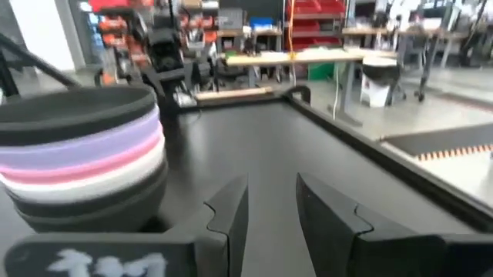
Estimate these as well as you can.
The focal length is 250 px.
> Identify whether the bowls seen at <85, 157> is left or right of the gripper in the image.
Left.
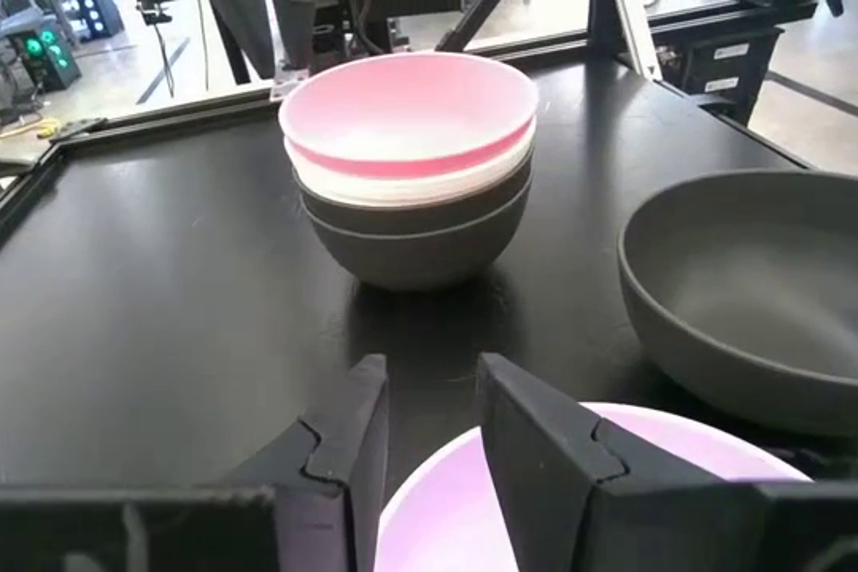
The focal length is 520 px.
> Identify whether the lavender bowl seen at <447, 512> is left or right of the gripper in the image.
Right.
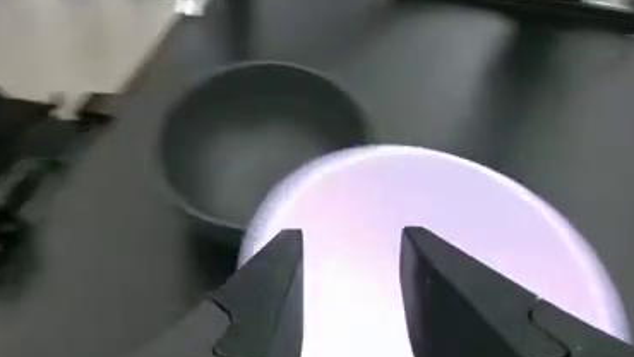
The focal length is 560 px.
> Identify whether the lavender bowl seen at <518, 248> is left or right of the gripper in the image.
Right.
